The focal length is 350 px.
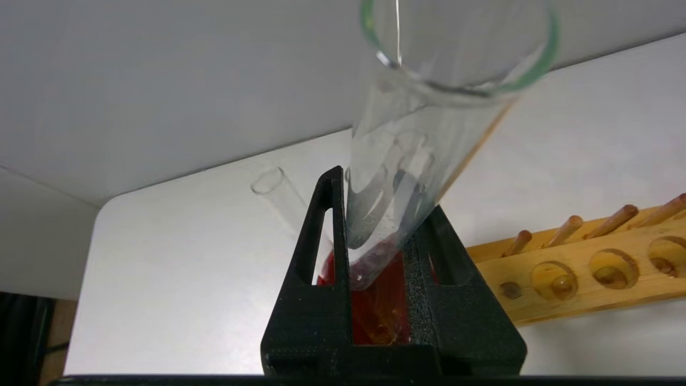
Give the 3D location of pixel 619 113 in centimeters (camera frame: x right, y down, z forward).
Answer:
(24.7, -6.7, 30.2)

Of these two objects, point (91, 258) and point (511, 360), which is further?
point (91, 258)

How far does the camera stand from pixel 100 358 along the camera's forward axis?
341 millimetres

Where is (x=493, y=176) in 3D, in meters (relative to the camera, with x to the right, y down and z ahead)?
(0.138, -0.013, 0.309)

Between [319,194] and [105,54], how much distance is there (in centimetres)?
25.3

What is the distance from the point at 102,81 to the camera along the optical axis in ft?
0.935

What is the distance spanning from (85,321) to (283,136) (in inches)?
11.35

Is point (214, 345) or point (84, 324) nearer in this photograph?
point (214, 345)

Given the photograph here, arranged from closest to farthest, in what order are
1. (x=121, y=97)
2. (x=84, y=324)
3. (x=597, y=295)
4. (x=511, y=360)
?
(x=511, y=360) < (x=597, y=295) < (x=121, y=97) < (x=84, y=324)

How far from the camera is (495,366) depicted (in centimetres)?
6.6

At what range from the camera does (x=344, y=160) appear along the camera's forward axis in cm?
36.1

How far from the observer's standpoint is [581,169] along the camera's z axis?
0.291 m

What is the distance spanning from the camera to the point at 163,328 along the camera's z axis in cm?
33.7

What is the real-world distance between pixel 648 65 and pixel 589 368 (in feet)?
0.895

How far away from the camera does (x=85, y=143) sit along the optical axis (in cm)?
34.6

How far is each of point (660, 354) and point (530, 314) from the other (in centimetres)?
13.1

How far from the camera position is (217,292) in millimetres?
338

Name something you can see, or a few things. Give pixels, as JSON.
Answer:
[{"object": "clear glass tube", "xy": [412, 161]}]
